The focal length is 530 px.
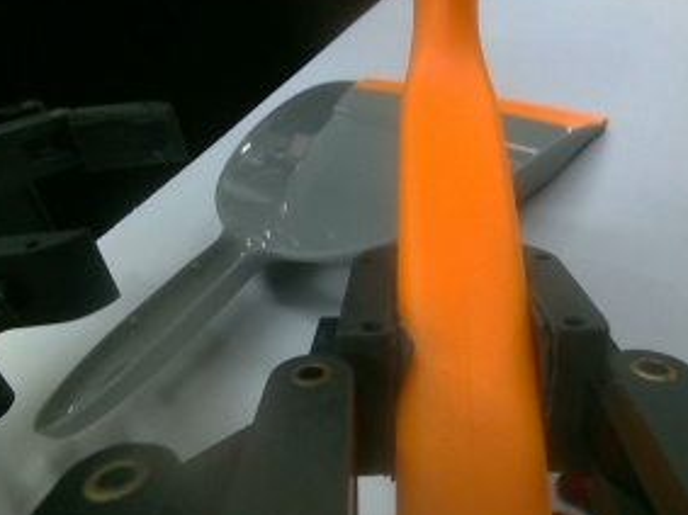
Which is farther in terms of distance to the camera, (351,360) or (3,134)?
(3,134)

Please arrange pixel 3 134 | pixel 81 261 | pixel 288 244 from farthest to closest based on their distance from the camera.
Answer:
pixel 288 244
pixel 3 134
pixel 81 261

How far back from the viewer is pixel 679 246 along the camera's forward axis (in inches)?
6.92

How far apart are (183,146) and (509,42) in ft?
0.70

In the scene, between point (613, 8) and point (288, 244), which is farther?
point (613, 8)

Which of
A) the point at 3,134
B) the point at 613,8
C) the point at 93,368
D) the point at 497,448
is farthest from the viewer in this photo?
the point at 613,8

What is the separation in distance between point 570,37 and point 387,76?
119mm

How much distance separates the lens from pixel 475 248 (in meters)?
0.08

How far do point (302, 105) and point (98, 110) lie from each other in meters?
0.15

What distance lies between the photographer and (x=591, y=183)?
21.3 cm

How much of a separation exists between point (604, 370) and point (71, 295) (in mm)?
121

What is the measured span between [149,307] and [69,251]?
10.8 cm

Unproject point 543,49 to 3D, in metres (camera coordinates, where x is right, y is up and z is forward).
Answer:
(0.116, 0.121, 0.294)

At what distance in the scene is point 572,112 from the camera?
0.24 meters

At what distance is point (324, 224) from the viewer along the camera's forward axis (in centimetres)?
27.7

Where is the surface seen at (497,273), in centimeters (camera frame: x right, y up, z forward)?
(2.3, -0.2, 7.8)

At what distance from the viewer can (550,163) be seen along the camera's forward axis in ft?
0.71

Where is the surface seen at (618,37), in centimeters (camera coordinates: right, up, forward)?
(14.9, 11.9, 26.9)

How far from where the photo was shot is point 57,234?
0.14m

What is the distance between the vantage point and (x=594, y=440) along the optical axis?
0.07m

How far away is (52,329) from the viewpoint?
1.117ft

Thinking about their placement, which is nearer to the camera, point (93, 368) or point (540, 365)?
point (540, 365)

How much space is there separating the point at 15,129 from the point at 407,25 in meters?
0.28
